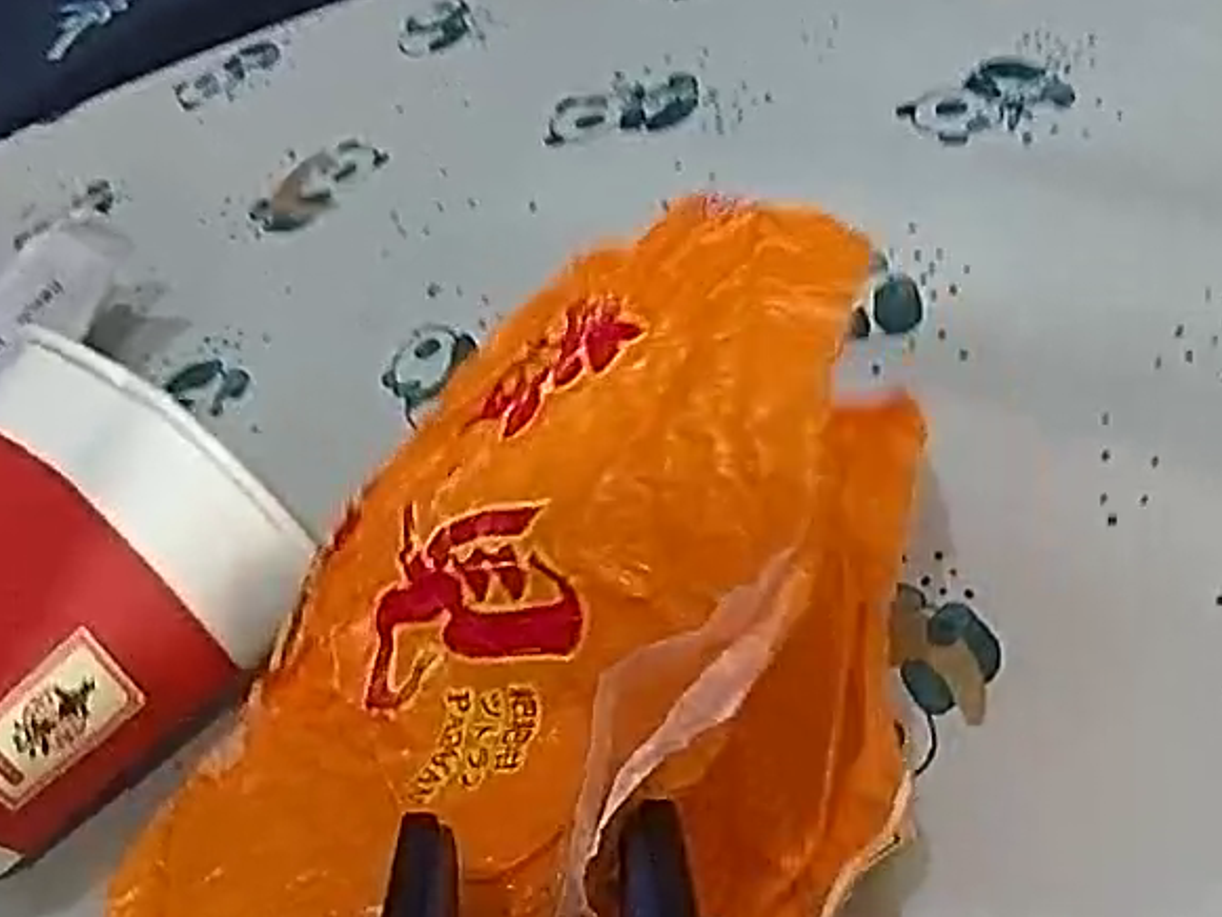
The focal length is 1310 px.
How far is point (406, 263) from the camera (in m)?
0.275
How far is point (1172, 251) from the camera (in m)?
0.210
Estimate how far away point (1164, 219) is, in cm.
21.5
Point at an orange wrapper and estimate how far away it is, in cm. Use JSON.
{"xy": [598, 638], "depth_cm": 13.1}
